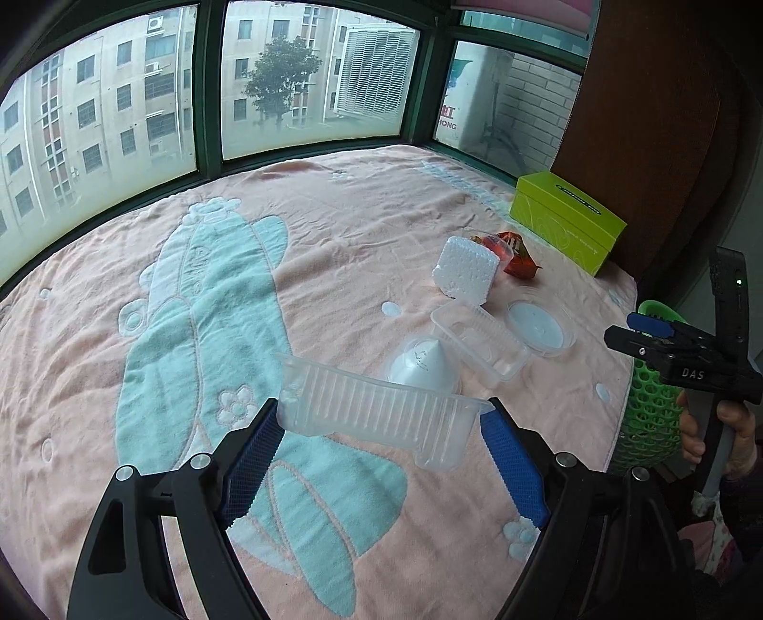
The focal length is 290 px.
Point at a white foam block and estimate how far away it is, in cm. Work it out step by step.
Position in the image: (465, 272)
Edge pixels: (439, 259), (492, 283)
Apparent size = sqrt((492 - 439)^2 + (283 - 259)^2) = 58 px
Real size ≈ 5.9 cm
Distance from the camera = focal length * real size / apparent size = 290 * 5.9 / 58 = 29.5 cm
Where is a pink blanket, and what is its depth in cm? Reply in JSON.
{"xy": [356, 237], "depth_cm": 36.2}
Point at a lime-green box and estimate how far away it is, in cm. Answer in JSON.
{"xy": [552, 207], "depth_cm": 42.0}
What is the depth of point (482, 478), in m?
0.185
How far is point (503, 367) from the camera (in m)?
0.256
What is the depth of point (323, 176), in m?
0.502
